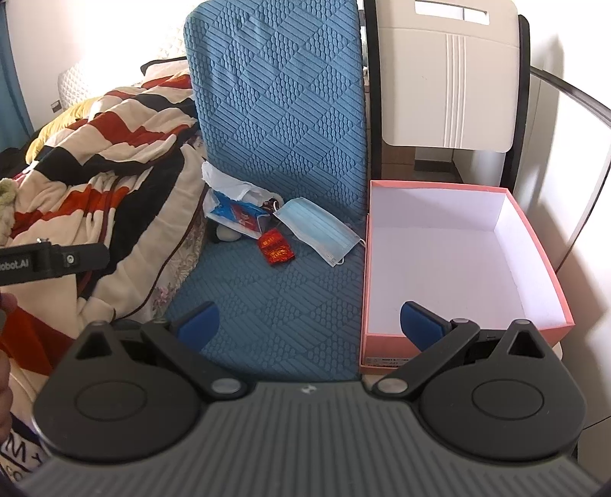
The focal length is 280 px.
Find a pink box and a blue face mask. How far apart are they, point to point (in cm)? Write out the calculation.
Pink box: pixel (461, 250), depth ~ 53.0 cm
Blue face mask: pixel (312, 225), depth ~ 59.1 cm
Difference across the image ~ 31.5 cm
Depth difference = 59.1 - 53.0 = 6.1 cm
Straight-line distance = sqrt(difference across the image**2 + depth difference**2) = sqrt(31.5**2 + 6.1**2) = 32.1 cm
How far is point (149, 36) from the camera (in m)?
1.058
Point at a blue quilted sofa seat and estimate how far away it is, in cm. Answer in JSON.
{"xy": [277, 69], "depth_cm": 47.3}
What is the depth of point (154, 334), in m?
0.074
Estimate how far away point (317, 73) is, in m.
0.465
